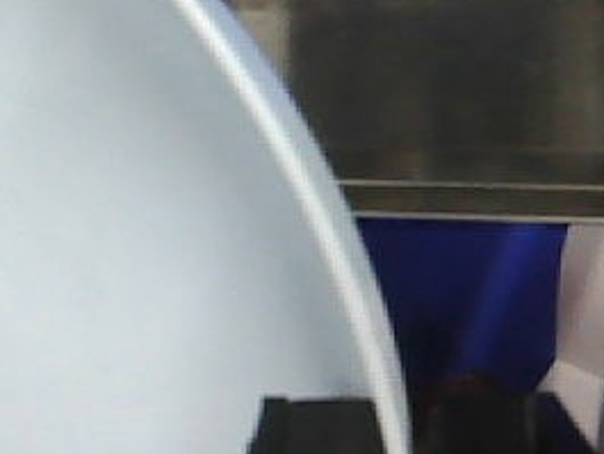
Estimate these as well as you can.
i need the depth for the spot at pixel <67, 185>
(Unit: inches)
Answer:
Estimated at 5.4in.
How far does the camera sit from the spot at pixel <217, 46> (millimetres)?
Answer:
I'd say 106mm.
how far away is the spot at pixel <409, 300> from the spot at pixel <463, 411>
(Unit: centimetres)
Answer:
97.0cm or so.
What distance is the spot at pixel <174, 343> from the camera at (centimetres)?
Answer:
It's roughly 13.8cm from the lens.
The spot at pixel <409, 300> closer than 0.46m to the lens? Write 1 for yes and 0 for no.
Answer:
0
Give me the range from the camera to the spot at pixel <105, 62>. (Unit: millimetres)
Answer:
That's 127mm.
